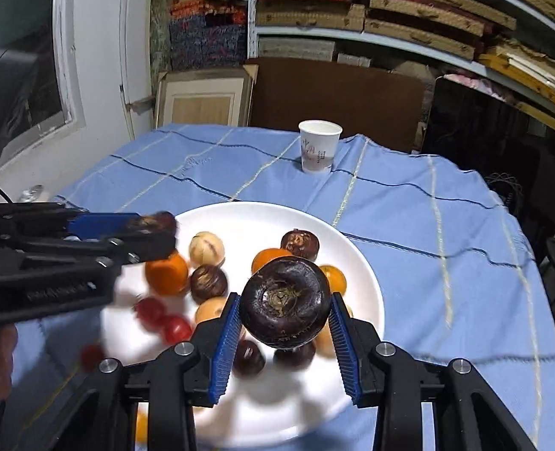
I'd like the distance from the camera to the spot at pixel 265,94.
1236 millimetres
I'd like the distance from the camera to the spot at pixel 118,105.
1207 millimetres
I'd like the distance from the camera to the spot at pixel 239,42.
1196 millimetres
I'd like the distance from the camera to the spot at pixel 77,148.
1065 millimetres
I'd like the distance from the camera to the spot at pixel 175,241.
160 millimetres
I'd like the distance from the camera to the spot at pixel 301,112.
1223 millimetres
